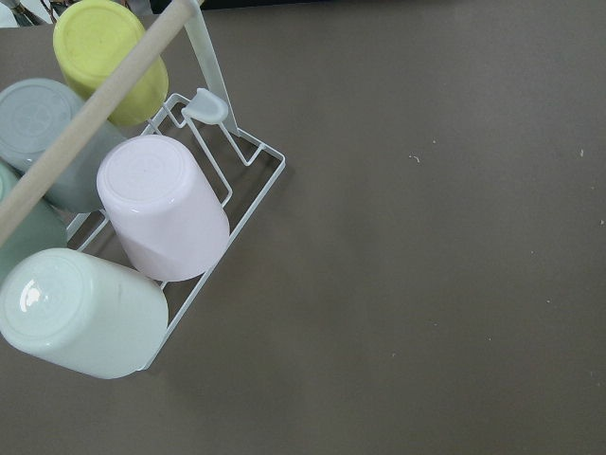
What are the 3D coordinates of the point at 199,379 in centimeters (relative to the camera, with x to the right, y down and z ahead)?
(-8.7, 12.6, 37.0)

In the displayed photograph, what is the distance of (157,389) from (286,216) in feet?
0.60

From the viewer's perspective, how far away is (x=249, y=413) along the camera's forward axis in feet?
1.19

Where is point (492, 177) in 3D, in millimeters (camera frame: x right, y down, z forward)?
(182, -50, 423)

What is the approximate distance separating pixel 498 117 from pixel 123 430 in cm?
44.7

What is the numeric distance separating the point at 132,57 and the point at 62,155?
0.07 meters

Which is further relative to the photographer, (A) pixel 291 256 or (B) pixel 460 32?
(B) pixel 460 32

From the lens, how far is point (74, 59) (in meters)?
0.27

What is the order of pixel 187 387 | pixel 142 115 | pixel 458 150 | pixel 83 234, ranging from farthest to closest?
pixel 458 150 > pixel 83 234 > pixel 187 387 > pixel 142 115

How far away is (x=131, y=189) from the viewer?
244 mm

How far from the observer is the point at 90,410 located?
1.187ft

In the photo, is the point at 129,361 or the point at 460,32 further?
the point at 460,32

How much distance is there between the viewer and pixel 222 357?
37.5 centimetres

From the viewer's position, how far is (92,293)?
22.9cm

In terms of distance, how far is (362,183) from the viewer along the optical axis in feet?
1.37

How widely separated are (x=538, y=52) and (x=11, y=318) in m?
0.52

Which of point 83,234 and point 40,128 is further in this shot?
point 83,234

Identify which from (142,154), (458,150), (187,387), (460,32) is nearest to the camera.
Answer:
(142,154)

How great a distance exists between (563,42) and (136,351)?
506mm

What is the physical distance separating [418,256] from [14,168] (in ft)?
1.04

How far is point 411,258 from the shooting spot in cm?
40.0

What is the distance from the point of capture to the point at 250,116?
43.5cm

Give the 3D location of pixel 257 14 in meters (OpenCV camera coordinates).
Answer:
(-0.049, -0.228, 0.467)
